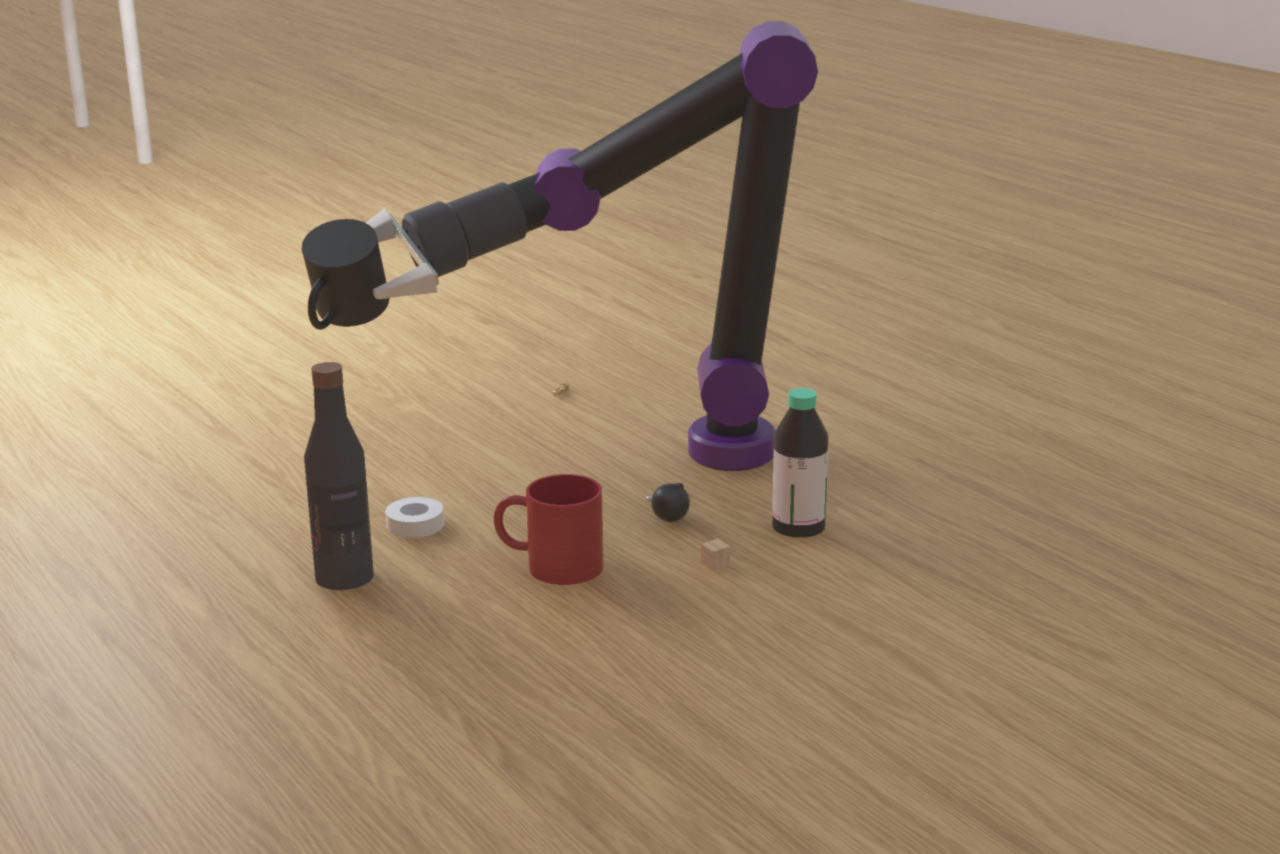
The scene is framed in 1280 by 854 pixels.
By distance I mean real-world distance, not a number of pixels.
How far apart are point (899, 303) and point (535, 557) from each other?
3.229 feet

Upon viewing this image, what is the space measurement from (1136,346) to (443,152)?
155.2 cm

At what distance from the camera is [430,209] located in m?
1.978

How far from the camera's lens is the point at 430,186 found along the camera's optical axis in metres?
3.195

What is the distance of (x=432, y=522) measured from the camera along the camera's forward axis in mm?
1875

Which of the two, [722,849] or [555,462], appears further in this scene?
[555,462]

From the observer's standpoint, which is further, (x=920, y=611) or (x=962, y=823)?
(x=920, y=611)

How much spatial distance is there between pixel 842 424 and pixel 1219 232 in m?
1.071

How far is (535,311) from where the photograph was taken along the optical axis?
2549 mm

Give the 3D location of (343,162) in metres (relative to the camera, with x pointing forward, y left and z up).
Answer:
(3.364, 0.574, 0.512)

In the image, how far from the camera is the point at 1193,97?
3821 mm

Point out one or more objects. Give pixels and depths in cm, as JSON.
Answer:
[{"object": "bottle", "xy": [800, 468], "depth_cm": 183.2}]

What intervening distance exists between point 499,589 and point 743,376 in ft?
1.336

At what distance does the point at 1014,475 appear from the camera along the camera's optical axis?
6.579 feet

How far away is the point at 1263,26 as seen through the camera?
13.315ft

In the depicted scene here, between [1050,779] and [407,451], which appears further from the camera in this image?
[407,451]

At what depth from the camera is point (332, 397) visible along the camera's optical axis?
1.699m

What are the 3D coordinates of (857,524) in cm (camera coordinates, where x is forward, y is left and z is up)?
(189.2, -23.7, -10.6)
